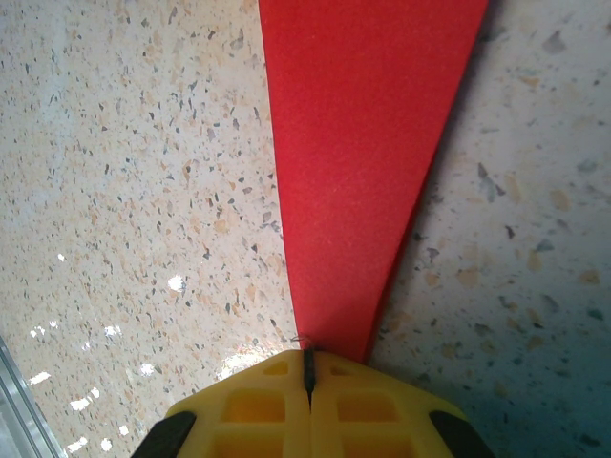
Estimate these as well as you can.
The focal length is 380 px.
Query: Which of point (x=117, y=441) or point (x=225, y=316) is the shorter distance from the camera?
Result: point (x=225, y=316)
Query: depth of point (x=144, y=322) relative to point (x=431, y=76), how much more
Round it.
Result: 7cm
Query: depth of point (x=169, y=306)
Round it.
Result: 13cm
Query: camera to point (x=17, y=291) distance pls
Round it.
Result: 22cm
